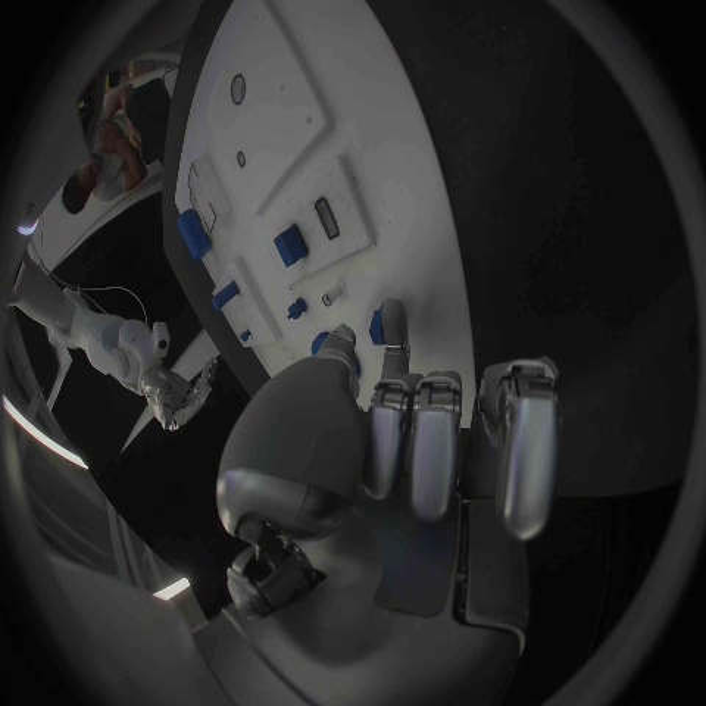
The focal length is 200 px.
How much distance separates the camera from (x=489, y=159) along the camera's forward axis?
71 mm

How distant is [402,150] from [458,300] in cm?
8.2

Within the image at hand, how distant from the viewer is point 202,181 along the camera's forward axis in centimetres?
15.0

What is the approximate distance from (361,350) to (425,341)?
0.069 meters

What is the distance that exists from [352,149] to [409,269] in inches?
2.89

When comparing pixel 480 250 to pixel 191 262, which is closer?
pixel 480 250

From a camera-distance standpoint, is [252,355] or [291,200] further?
[252,355]

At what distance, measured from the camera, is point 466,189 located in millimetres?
86

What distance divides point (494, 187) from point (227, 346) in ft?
2.043

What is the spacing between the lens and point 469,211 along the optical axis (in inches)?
3.61

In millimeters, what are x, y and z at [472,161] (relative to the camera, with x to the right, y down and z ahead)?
(62, -82, 76)

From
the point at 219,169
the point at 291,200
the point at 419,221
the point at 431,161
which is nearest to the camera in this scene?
the point at 431,161

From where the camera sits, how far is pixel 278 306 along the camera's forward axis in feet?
0.771

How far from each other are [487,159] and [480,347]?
103mm

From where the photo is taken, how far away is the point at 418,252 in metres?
0.117

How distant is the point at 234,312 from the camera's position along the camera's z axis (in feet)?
0.959

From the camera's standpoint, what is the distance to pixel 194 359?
1.157 m

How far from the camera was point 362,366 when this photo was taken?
21.3 centimetres

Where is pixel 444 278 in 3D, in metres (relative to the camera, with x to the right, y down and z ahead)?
(0.057, -0.039, 0.118)

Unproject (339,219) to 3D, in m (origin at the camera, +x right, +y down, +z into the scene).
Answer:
(-0.012, -0.072, 0.122)

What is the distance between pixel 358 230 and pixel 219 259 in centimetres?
25.7

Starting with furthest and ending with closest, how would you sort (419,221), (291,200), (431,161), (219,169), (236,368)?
(236,368) → (219,169) → (291,200) → (419,221) → (431,161)
